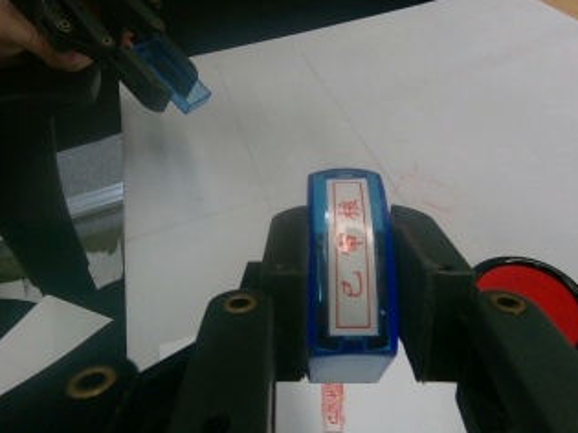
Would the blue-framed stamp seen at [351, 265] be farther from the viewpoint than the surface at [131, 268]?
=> no
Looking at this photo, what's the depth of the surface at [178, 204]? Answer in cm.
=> 31.3
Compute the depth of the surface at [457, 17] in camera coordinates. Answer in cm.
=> 45.2
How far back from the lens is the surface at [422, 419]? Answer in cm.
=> 19.0
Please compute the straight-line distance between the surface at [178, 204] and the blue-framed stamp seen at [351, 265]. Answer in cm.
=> 24.8
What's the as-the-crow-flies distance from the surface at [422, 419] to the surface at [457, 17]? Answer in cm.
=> 44.3
